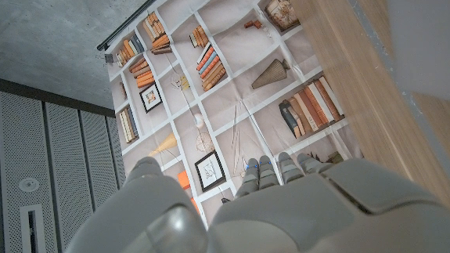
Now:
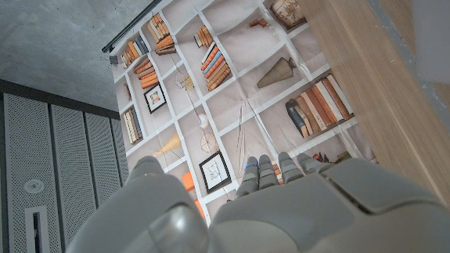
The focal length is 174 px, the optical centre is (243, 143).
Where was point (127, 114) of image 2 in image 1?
[123, 113]
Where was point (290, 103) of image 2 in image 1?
[284, 104]
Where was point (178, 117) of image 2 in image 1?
[173, 116]
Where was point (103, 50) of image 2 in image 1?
[98, 48]
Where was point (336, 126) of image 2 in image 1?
[328, 127]
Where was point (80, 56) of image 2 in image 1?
[74, 54]
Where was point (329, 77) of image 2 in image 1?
[321, 79]
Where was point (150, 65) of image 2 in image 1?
[146, 64]
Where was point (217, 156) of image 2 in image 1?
[213, 155]
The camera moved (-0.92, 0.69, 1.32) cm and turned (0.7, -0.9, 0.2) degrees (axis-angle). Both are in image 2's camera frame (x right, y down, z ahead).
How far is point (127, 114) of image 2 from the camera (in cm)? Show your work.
Match in image 1: (123, 113)
Lens distortion: small
Without the rotation = (123, 113) rotated by (-0.7, 0.9, -0.2) degrees = (127, 116)
Parallax in y = 116 - 114 = 2 px, too small to triangulate
Depth by eye ≈ 79.1 cm
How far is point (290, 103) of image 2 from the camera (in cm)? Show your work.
Match in image 1: (284, 104)
Lens distortion: small
Without the rotation = (284, 104) rotated by (-0.7, 0.9, -0.2) degrees = (287, 106)
Parallax in x = 287 - 290 = -3 px, too small to triangulate
Depth by eye ≈ 54.5 cm
